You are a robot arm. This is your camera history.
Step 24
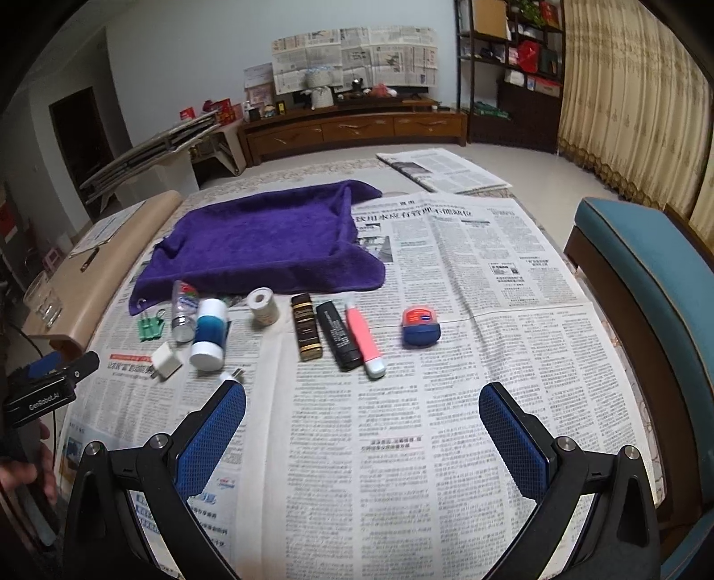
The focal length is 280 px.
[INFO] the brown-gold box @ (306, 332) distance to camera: 10 inches.
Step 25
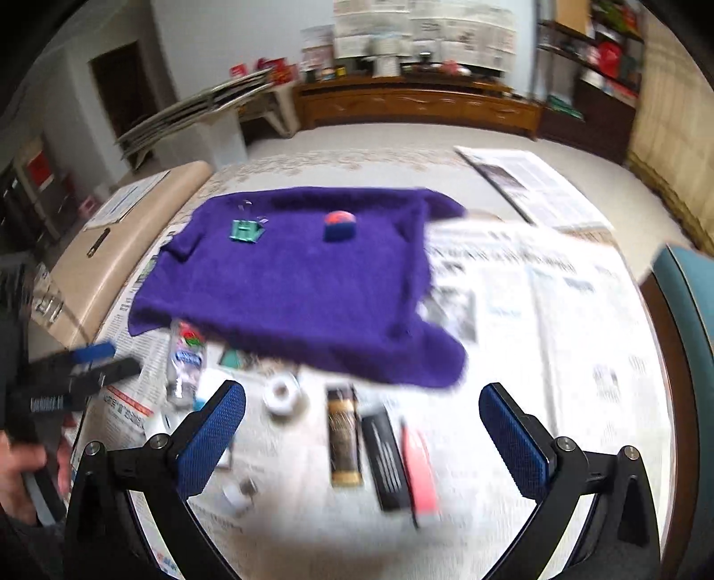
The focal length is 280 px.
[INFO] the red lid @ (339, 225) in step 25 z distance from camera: 12 inches.
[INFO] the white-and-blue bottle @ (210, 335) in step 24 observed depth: 10 inches.
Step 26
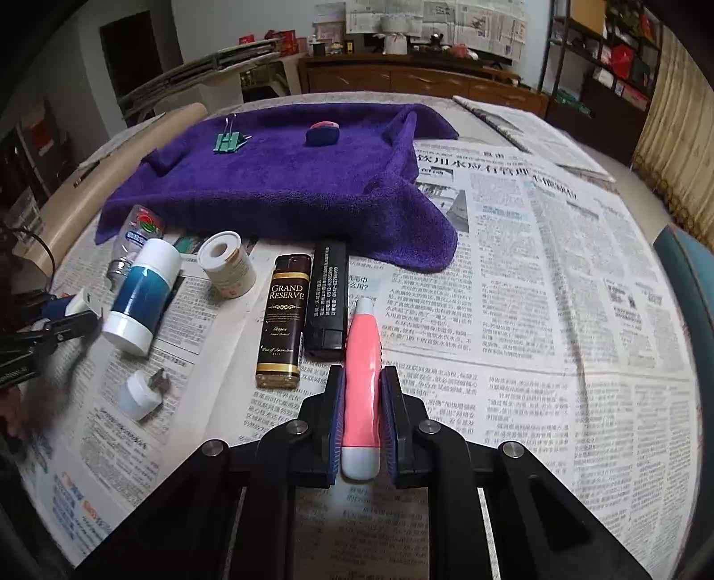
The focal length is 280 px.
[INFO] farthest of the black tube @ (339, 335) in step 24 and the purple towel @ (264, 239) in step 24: The purple towel.
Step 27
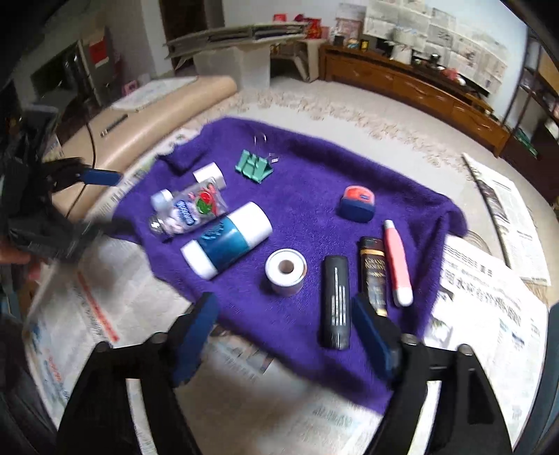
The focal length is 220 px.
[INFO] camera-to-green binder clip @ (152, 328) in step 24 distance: 11 inches.
